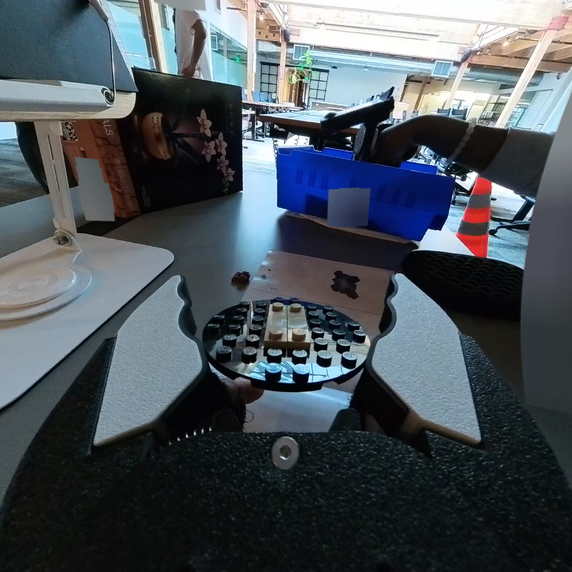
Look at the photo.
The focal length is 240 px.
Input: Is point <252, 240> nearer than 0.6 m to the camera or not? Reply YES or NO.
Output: YES
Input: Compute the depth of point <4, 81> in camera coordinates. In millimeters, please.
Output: Point <4, 81> sits about 144 mm away.
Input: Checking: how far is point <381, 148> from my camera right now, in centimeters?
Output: Estimated at 45 cm.
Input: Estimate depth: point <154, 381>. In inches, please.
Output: Looks like 3 in.
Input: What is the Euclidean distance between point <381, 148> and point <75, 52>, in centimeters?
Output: ~44 cm
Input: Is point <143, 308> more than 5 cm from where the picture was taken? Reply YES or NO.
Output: YES
